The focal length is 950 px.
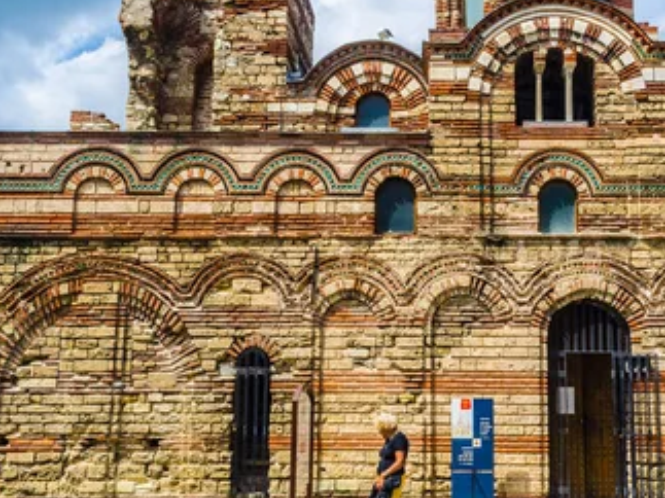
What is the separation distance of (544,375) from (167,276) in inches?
219

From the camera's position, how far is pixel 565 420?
45.3ft

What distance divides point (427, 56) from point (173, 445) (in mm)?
6796

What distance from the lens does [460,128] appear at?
1399 centimetres

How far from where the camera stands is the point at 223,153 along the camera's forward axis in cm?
1422

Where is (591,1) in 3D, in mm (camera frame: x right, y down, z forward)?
(3995, -3828, 14109)

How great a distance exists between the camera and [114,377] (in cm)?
1380

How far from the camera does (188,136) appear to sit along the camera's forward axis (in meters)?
14.2

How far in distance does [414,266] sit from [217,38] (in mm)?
6219

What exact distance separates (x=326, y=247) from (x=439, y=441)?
317 centimetres

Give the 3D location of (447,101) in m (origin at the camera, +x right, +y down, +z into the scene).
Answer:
(1.74, -2.22, 14.08)

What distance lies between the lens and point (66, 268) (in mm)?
14037

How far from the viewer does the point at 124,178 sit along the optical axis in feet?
46.9

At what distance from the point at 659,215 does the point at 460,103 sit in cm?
340

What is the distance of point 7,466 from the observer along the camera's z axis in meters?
13.7

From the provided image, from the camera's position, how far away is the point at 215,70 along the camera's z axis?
1668cm

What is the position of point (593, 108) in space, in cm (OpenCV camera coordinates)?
(403, -217, 1418)

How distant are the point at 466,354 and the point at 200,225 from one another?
431 cm
